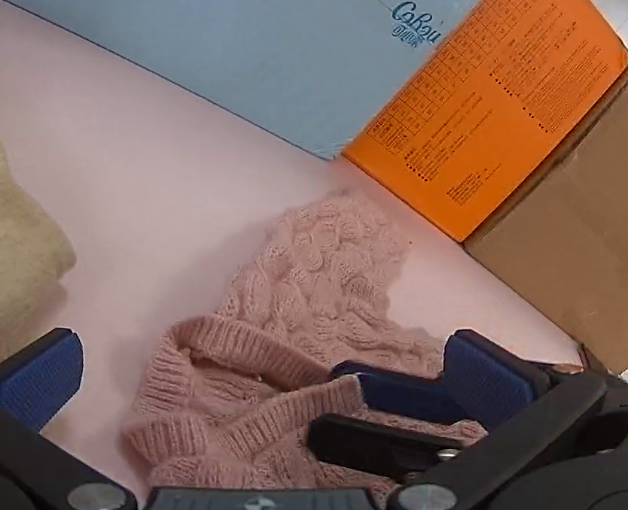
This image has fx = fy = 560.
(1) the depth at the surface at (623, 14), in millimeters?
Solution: 3923 mm
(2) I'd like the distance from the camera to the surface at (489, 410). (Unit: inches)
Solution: 4.8 in
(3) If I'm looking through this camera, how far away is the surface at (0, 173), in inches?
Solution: 6.4 in
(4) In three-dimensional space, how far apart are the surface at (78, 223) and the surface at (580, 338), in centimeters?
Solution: 68.5 cm
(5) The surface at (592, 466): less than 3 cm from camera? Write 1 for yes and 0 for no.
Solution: 0
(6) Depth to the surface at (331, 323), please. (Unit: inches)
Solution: 11.2 in
